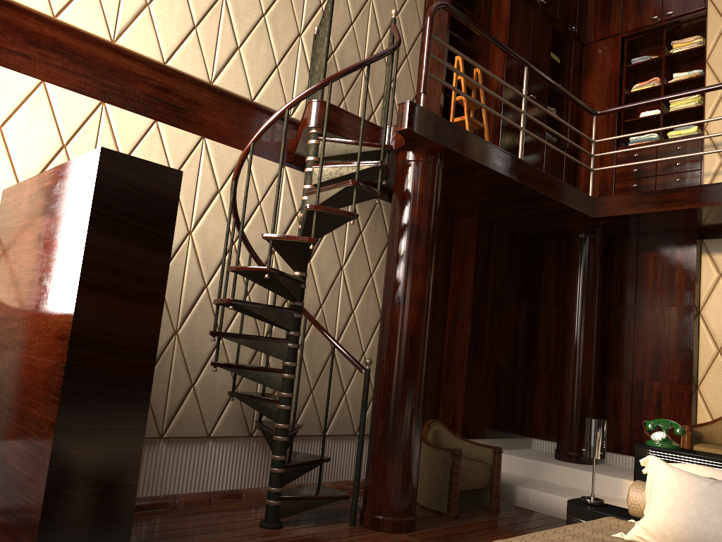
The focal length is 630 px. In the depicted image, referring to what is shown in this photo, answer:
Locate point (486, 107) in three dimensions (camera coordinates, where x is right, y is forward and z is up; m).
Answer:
(0.81, 4.04, 1.05)

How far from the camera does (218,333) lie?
10.9 ft

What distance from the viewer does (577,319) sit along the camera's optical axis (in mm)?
5159

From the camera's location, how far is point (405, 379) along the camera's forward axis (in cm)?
357

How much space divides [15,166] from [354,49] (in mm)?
2548

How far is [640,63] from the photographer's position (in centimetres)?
578

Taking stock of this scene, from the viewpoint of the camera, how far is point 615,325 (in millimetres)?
5309

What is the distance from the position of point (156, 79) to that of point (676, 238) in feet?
13.4

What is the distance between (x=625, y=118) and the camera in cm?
582

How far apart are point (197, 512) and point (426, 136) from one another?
8.06 feet

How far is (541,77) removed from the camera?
4532mm

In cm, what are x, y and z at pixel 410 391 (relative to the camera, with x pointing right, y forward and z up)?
(28, 356, -69)

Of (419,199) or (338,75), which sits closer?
(338,75)

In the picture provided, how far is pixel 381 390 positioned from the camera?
11.8ft

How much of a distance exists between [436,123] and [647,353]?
2828mm

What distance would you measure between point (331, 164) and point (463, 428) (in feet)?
8.44

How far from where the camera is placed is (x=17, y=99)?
3047 mm

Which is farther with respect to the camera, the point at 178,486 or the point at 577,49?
the point at 577,49

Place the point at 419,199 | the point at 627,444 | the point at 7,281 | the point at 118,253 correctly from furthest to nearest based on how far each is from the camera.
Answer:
the point at 627,444 > the point at 419,199 > the point at 7,281 > the point at 118,253

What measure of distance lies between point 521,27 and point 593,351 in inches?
111

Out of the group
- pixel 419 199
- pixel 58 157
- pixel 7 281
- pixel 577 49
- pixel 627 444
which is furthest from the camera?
pixel 577 49

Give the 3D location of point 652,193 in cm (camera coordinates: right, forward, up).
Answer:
(215, 461, 57)

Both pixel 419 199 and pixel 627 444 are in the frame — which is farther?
pixel 627 444
